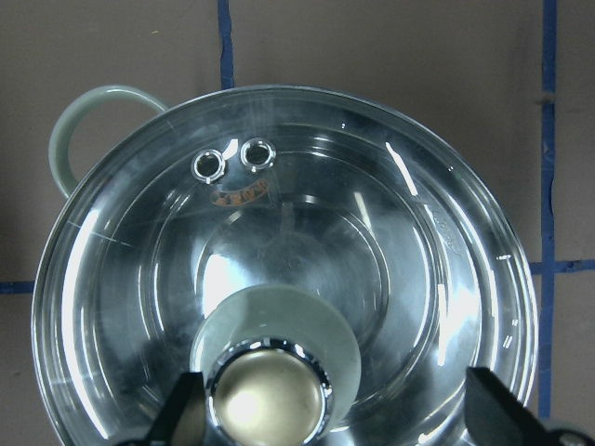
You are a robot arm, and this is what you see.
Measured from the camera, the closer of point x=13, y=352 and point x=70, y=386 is point x=70, y=386.
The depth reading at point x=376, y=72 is 32.4 centimetres.
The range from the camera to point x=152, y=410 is 23.0 centimetres.
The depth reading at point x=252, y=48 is 32.4 centimetres.
